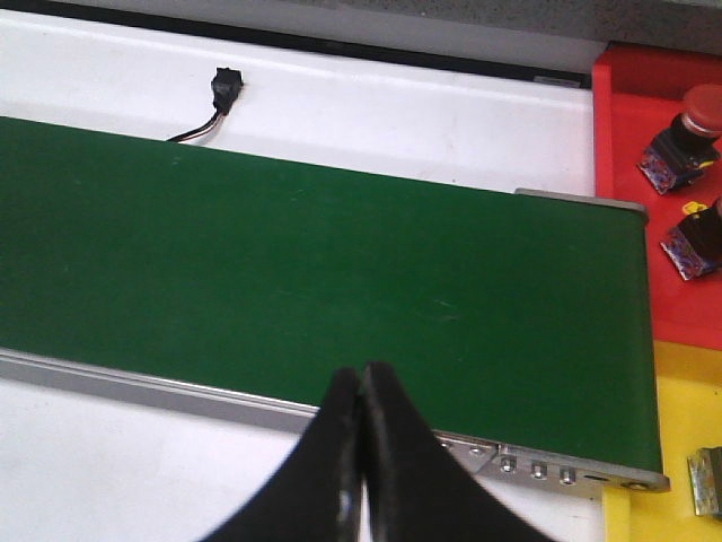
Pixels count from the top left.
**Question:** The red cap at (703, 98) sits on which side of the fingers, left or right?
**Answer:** right

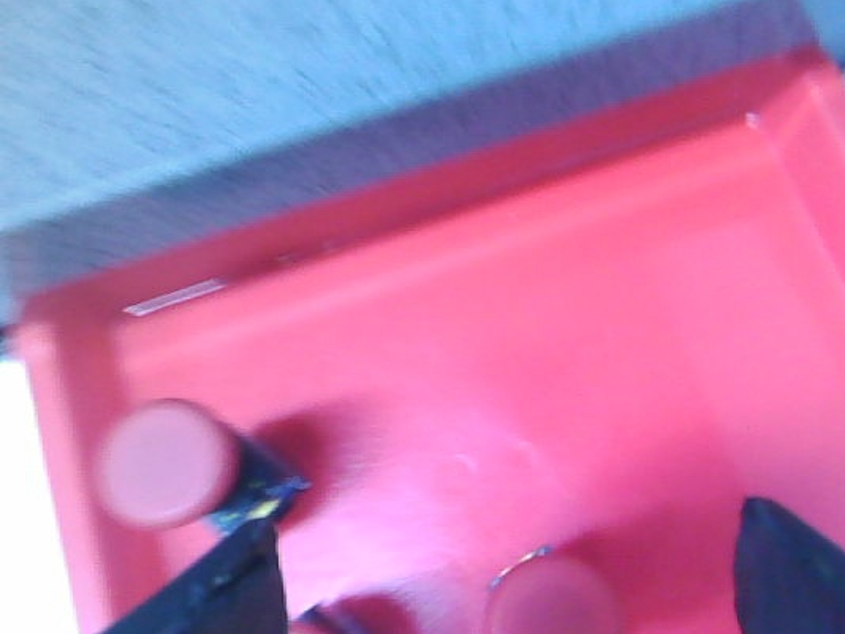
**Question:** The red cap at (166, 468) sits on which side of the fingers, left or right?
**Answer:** left

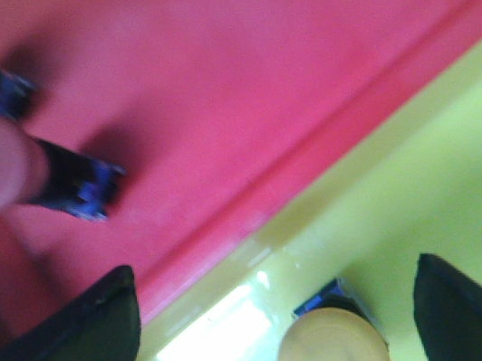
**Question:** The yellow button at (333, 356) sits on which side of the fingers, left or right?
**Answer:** right

